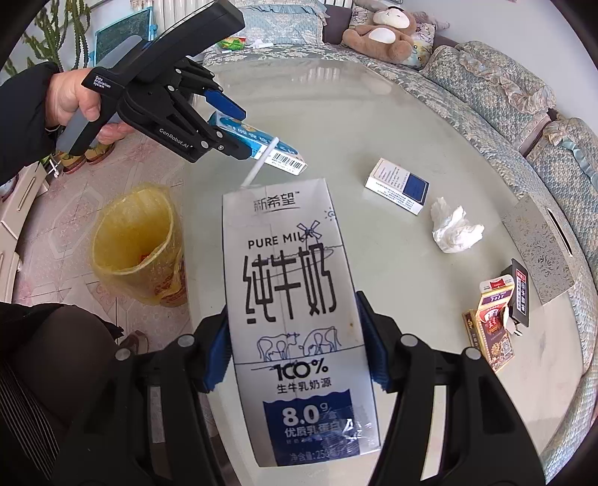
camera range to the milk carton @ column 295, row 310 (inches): 3.4
